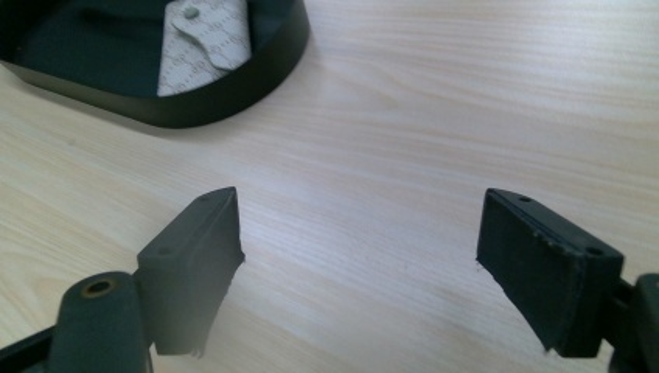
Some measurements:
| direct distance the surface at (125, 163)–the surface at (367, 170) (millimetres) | 154 |
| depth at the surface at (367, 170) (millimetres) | 177 |
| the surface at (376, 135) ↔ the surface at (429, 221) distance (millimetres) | 57 |
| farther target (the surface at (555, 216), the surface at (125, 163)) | surface at (125, 163) |
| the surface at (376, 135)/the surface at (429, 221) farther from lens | surface at (376, 135) |
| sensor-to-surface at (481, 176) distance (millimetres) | 164 |
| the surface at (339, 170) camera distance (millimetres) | 181 |
